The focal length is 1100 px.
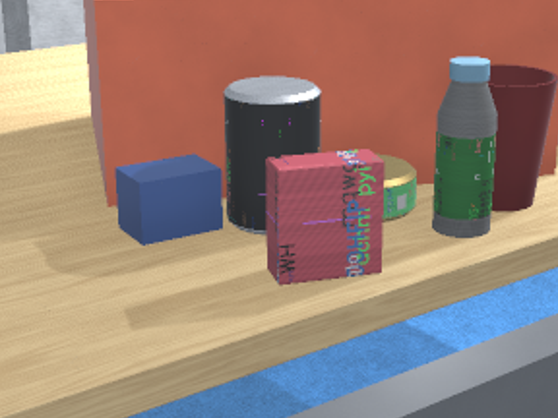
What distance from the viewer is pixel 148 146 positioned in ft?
2.981

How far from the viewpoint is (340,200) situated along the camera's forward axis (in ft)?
2.473

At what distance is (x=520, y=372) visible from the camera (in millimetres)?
348

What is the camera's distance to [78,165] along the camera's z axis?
3.370 ft

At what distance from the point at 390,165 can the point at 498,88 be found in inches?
4.35

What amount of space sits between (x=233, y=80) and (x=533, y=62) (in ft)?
0.864

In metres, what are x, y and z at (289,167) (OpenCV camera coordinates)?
(0.007, -0.028, 0.740)

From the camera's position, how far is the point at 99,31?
871 mm

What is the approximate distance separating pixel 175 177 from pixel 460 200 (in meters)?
0.216

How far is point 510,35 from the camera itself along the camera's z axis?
940 millimetres

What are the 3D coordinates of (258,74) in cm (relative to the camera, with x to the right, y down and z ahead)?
(-1.7, -11.0, 90.7)

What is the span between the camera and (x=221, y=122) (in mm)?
915

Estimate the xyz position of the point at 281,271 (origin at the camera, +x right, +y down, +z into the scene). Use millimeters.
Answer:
(2, 43, 760)

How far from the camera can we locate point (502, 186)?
2.924ft

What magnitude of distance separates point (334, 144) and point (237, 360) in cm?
30.0

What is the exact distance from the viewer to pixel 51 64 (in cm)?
143.5
